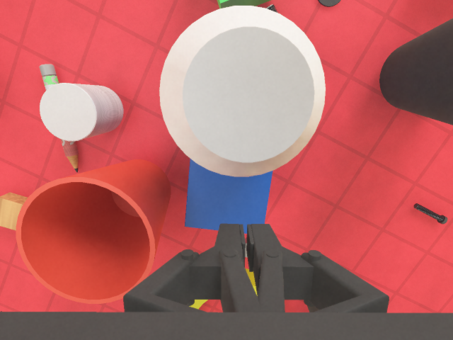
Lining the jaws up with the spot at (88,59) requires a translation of 121 millimeters to the left and 90 millimeters up.
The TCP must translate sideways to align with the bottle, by 5 millimeters to the left.
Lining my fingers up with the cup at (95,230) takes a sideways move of 111 millimeters to the left.
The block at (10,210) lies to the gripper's left.
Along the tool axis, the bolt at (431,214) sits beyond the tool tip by 116 millimeters.
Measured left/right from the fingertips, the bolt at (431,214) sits 175 millimeters to the right.
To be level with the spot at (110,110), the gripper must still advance 105 millimeters.
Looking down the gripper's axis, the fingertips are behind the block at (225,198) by 71 millimeters.
